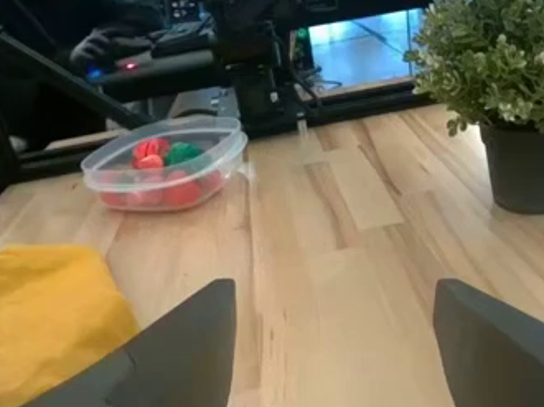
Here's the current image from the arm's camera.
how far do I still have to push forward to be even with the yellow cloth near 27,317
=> It's 21.4 centimetres.
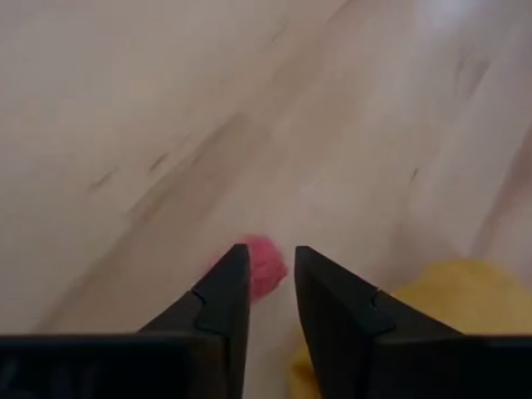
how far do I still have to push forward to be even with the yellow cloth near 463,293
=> It's 2.0 centimetres.
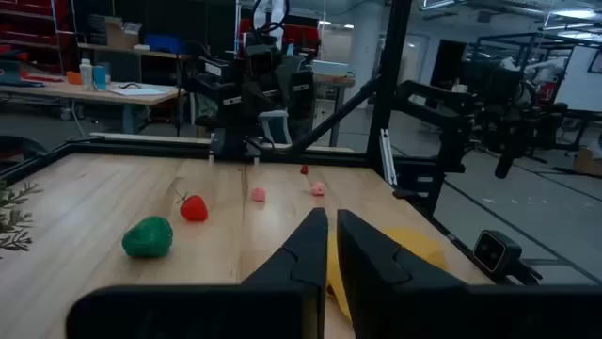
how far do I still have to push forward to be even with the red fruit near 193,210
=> It's 31.9 centimetres.
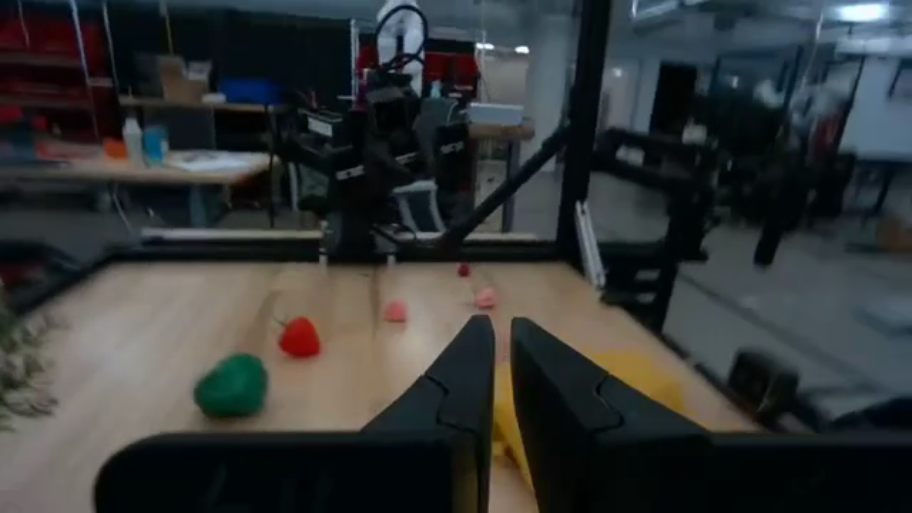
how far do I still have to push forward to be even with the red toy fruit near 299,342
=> It's 31.3 centimetres.
